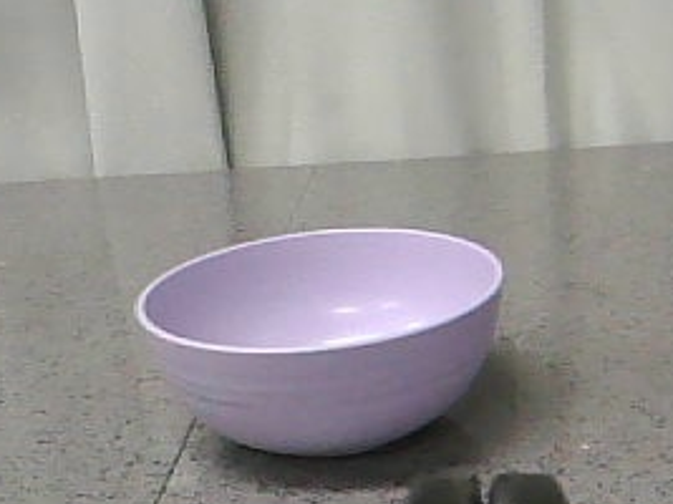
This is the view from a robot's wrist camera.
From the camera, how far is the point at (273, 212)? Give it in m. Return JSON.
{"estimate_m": 0.797}
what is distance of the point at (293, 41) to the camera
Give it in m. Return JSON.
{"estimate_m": 0.911}
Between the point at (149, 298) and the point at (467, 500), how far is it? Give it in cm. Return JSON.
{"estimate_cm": 37.9}
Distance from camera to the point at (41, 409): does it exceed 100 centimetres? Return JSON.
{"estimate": false}
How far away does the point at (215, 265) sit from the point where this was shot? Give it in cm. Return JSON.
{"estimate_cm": 51.3}
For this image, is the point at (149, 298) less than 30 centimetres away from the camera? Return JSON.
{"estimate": false}
